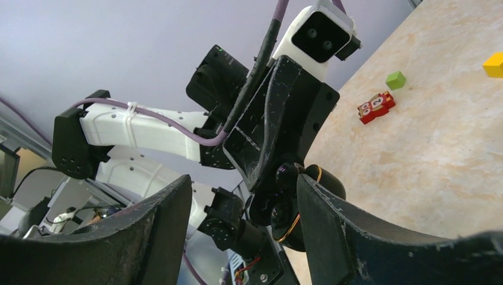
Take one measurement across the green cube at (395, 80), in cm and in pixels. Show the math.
Physical span ~ 3.6 cm
Edges: (387, 84), (404, 77)
Apparent span = sqrt((404 - 387)**2 + (84 - 77)**2) = 18 px
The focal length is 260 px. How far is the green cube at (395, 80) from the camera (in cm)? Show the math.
Distance = focal length * physical span / apparent span = 260 * 3.6 / 18 = 52.0 cm
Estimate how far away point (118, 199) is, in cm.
75.6
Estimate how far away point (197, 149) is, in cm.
35.8
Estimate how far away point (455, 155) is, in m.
0.342
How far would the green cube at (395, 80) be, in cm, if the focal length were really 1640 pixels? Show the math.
Distance = focal length * physical span / apparent span = 1640 * 3.6 / 18 = 328.0 cm
